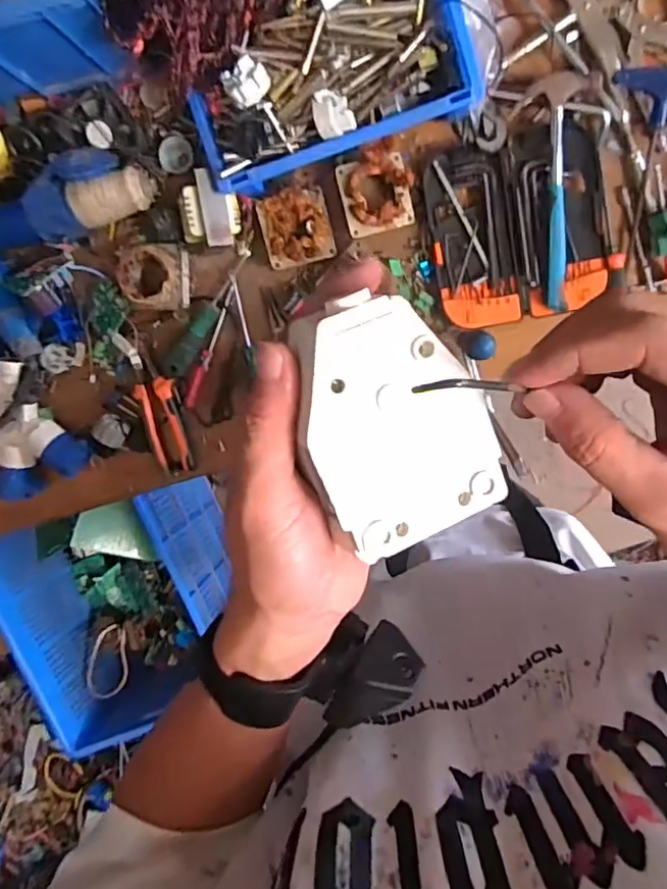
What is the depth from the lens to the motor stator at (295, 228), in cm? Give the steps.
Edge pixels: (286, 186), (306, 265)
Real span across the line of sight ≈ 9.9 cm
Span in the image = sqrt((306 - 286)^2 + (265 - 186)^2) = 81 px
Focal length ≈ 600 px
Distance from the camera = focal length * real span / span in the image = 600 * 9.9 / 81 = 73.3 cm
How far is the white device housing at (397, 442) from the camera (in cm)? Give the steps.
Edge pixels: (327, 302), (442, 531)
Real span across the line of sight ≈ 9.6 cm
Span in the image = sqrt((442 - 327)^2 + (531 - 302)^2) = 256 px
Distance from the camera = focal length * real span / span in the image = 600 * 9.6 / 256 = 22.5 cm
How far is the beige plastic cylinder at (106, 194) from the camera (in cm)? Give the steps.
Edge pixels: (69, 208), (157, 183)
Real span across the line of sight ≈ 11.1 cm
Span in the image = sqrt((157 - 69)^2 + (208 - 183)^2) = 91 px
Distance from the camera = focal length * real span / span in the image = 600 * 11.1 / 91 = 73.2 cm
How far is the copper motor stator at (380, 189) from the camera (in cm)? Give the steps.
Edge pixels: (368, 146), (391, 231)
Real span across the line of sight ≈ 10.5 cm
Span in the image = sqrt((391 - 368)^2 + (231 - 146)^2) = 88 px
Distance from the camera = focal length * real span / span in the image = 600 * 10.5 / 88 = 71.6 cm
